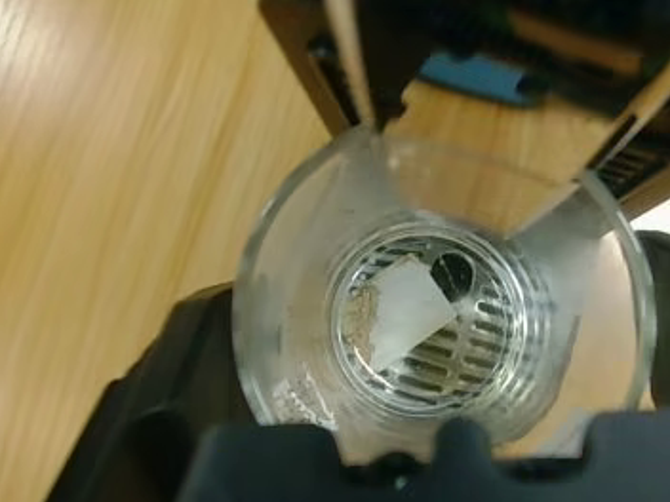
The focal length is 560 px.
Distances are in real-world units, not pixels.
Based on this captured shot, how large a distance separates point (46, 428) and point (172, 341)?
14.7 cm

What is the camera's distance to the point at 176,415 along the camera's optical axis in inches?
3.33

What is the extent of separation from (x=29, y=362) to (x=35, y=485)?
0.142 ft

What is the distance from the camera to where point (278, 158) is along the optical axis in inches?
8.75

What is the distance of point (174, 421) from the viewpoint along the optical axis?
85 millimetres

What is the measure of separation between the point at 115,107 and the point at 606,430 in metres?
0.224

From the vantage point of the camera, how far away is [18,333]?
224 millimetres

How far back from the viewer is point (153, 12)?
0.241 meters

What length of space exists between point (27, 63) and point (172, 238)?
88mm

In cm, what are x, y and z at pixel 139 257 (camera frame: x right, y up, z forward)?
(-6.9, -0.3, 22.3)

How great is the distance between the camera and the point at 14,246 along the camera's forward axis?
230mm

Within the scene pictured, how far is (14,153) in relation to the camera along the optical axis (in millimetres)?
238

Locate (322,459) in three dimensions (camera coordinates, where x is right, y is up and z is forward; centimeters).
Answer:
(-0.1, -2.0, 5.5)

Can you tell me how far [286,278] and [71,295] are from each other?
0.144 meters

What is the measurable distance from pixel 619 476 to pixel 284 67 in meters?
0.208

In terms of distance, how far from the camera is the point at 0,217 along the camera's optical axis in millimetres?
233

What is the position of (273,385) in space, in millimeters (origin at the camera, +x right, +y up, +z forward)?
(-11, -24, 104)

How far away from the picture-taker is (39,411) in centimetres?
21.7
